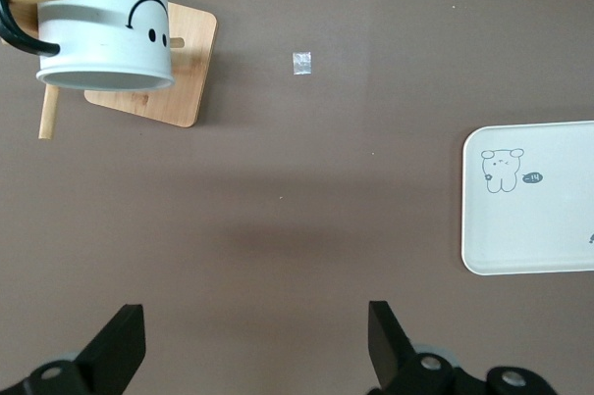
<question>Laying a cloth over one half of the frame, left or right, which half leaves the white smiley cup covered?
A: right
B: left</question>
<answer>B</answer>
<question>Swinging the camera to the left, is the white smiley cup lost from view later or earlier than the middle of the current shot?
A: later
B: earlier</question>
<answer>A</answer>
